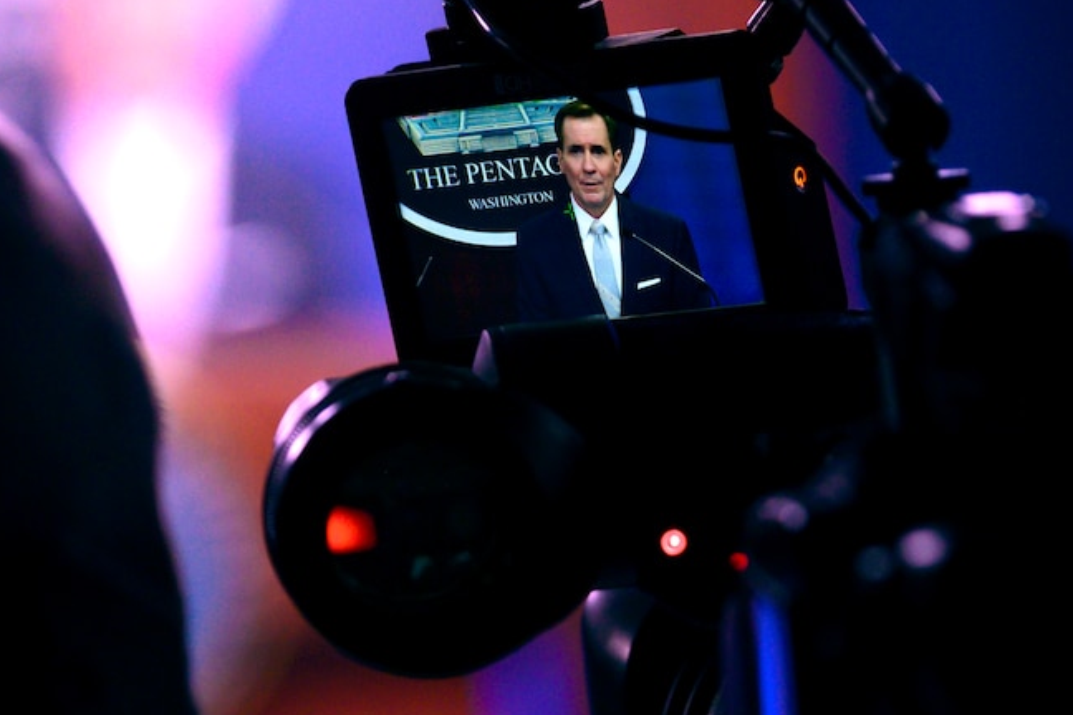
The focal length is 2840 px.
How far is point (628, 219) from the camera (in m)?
0.666
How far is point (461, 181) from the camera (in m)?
0.663
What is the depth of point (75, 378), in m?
0.533
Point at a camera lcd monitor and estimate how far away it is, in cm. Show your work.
Position in the image: (515, 176)
Edge pixels: (363, 189), (813, 167)
Span in pixels = sqrt((813 - 363)^2 + (189 - 167)^2) = 451 px
True span ≈ 10.5 cm
Distance = focal length * true span / span in pixels = 2840 * 10.5 / 451 = 66.1 cm
